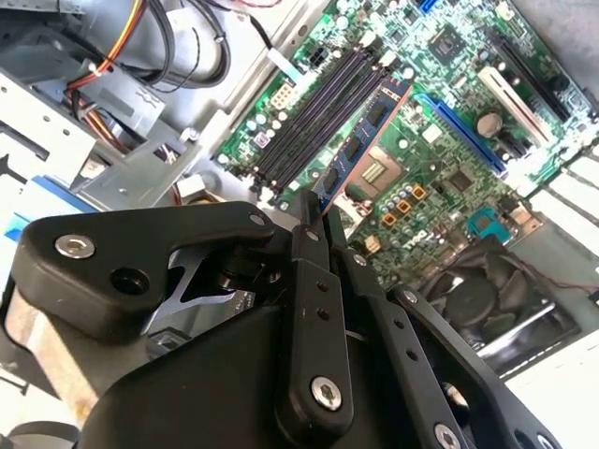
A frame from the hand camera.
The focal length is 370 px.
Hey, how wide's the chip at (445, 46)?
About 24mm.
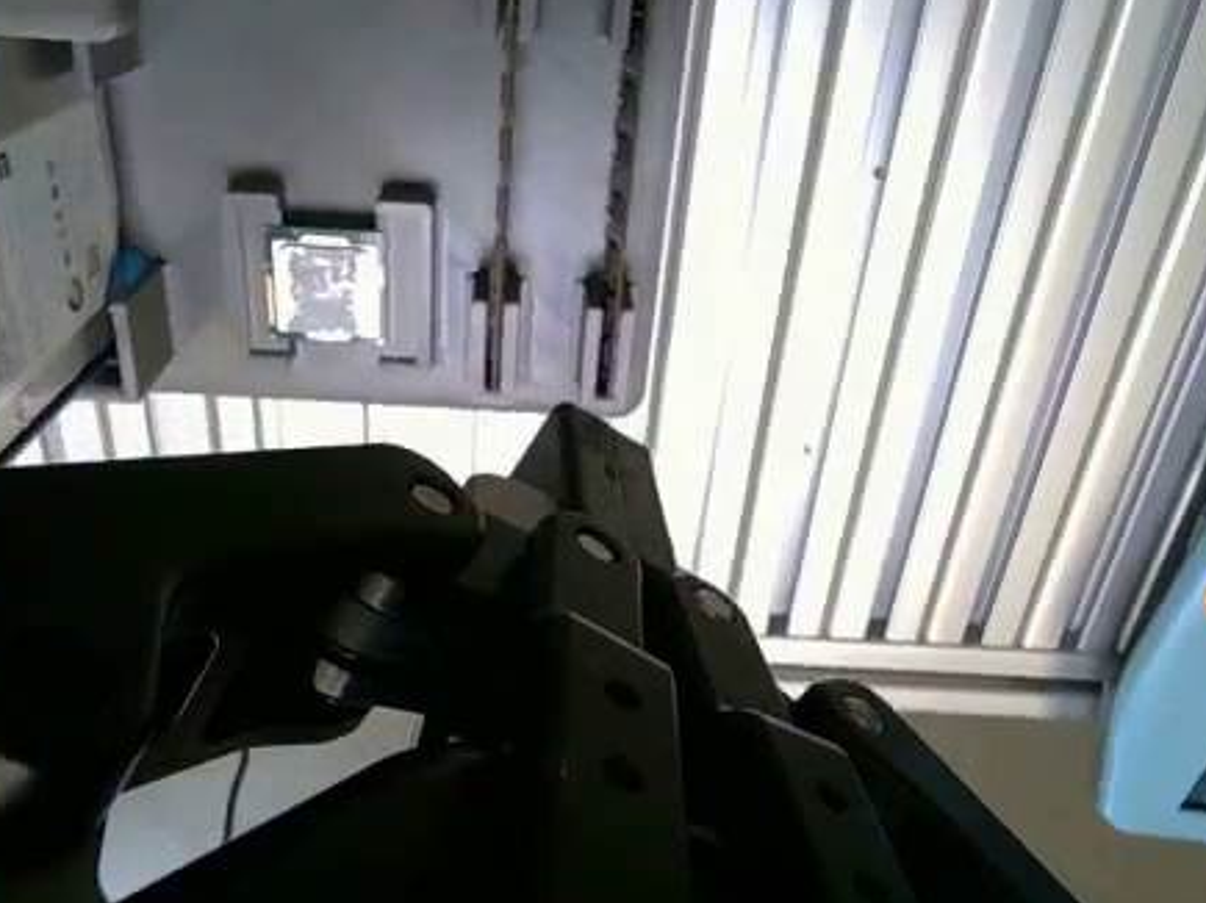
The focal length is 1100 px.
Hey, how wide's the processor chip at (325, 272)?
About 36mm.
